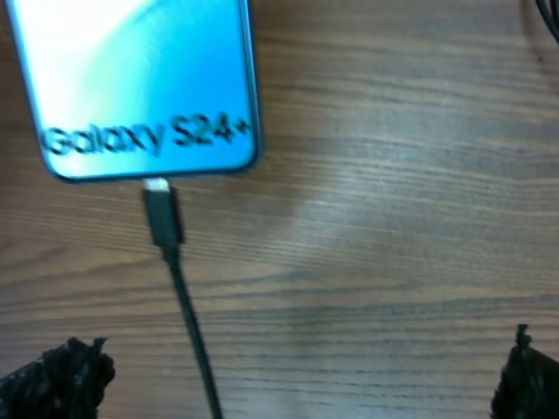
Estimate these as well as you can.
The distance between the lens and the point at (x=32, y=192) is 32.4 centimeters.
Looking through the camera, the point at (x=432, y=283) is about 26.7 centimeters away.
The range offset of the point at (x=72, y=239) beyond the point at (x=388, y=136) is 4.2 centimeters.
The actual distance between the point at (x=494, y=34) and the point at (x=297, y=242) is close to 18.8 centimeters.
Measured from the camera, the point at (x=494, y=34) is 26.3 centimeters away.
